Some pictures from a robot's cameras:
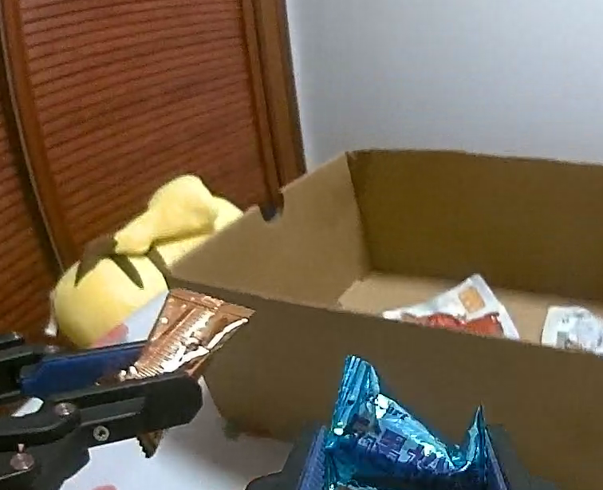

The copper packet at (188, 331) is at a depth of 18 centimeters.
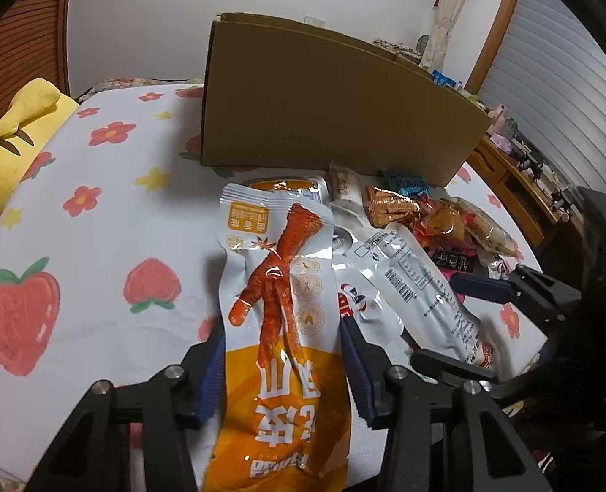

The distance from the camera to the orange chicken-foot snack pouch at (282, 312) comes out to 12 centimeters.
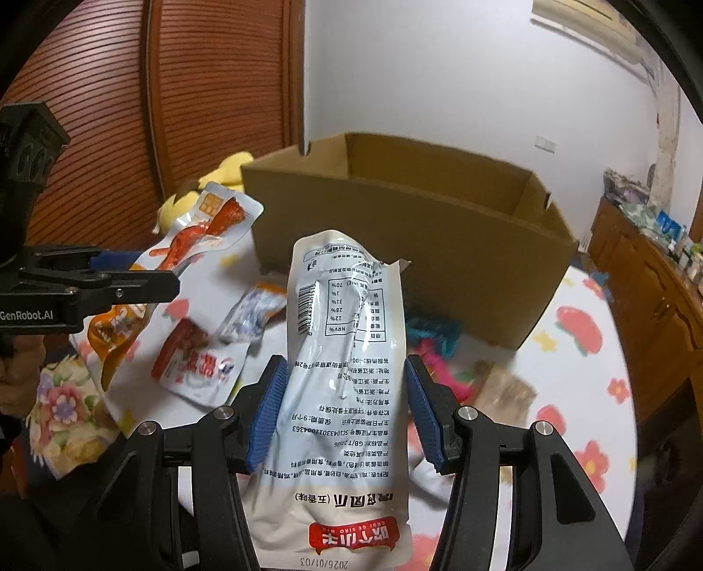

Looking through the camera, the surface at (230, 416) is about 7 centimeters away.
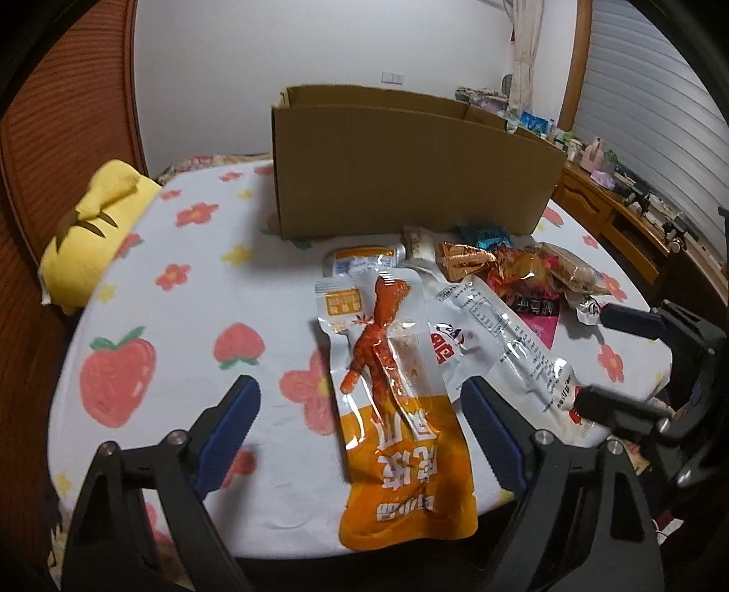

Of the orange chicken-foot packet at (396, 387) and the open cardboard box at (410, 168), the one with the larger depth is the open cardboard box.
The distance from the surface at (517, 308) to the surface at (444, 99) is 37 centimeters.
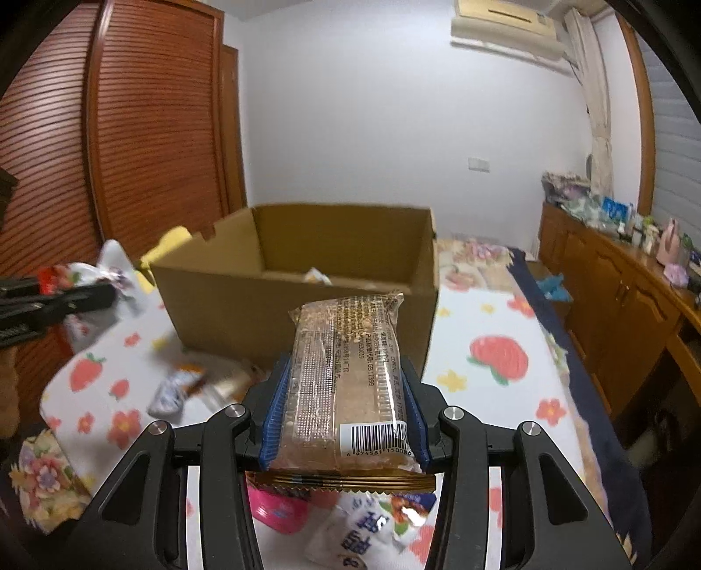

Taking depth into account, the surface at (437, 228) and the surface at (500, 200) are 57 centimeters apart.
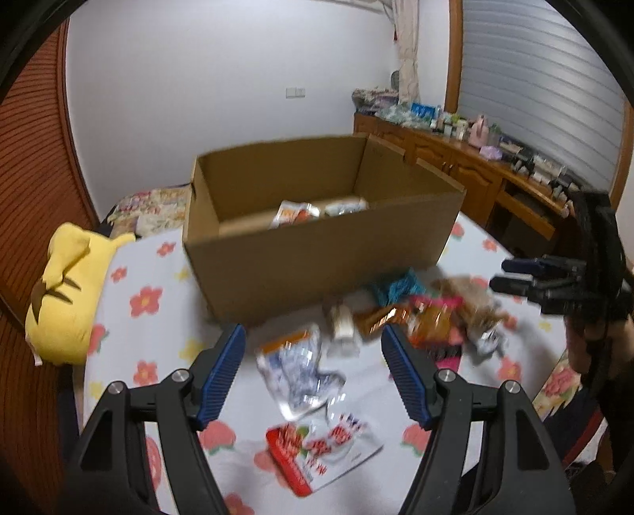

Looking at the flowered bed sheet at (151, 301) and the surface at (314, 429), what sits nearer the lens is the surface at (314, 429).
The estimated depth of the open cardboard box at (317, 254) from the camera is 21 centimeters.
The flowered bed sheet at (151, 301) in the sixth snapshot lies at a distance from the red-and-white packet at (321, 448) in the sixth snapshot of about 27 centimeters.
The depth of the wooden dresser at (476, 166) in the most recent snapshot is 109 centimeters.
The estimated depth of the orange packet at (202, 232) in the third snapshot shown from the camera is 16 centimeters.
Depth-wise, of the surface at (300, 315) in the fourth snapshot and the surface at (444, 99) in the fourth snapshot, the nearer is the surface at (300, 315) in the fourth snapshot.
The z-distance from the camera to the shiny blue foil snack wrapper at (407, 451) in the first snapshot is 10 centimeters.
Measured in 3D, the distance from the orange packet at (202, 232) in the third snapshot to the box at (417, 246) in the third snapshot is 16 centimeters.
